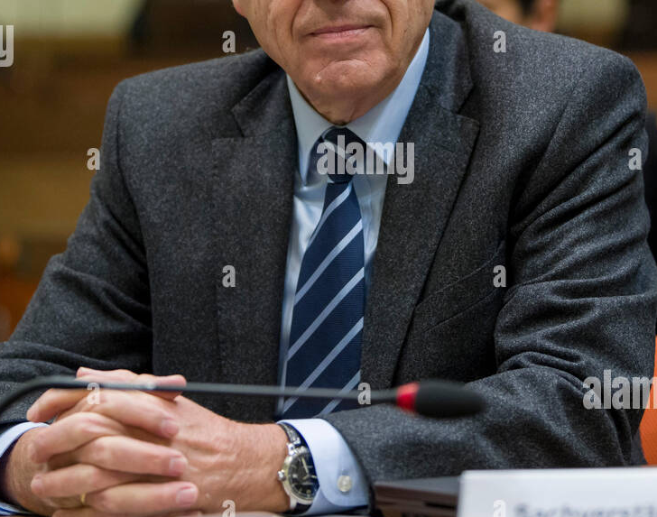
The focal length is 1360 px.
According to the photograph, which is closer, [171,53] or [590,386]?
[590,386]

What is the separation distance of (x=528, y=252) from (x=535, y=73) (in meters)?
0.23

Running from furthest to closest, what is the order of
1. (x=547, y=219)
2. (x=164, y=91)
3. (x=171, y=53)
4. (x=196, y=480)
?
(x=171, y=53) → (x=164, y=91) → (x=547, y=219) → (x=196, y=480)

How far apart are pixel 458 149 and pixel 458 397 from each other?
2.00 feet

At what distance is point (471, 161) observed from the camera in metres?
1.59

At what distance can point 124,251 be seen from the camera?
1.75 m

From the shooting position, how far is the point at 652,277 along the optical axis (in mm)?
1510

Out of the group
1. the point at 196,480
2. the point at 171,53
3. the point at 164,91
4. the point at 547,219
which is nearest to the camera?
the point at 196,480

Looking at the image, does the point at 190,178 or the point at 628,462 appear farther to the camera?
the point at 190,178

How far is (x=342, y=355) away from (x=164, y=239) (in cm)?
28

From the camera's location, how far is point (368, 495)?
1.29 metres

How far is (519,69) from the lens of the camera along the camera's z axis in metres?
1.63

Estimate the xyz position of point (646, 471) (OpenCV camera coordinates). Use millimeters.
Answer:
(215, 144, 921)

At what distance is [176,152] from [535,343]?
22.6 inches

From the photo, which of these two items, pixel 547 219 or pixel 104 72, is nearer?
pixel 547 219

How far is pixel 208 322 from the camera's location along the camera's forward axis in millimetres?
1673

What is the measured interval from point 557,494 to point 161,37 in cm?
558

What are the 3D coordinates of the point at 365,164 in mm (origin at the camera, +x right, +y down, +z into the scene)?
(46, -116, 1672)

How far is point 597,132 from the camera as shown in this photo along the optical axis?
156 centimetres

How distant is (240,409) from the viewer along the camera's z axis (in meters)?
1.66

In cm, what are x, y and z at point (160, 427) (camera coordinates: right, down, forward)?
(-16, 16, 128)

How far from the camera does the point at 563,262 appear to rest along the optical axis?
1462 millimetres

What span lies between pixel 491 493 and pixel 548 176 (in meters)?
0.65
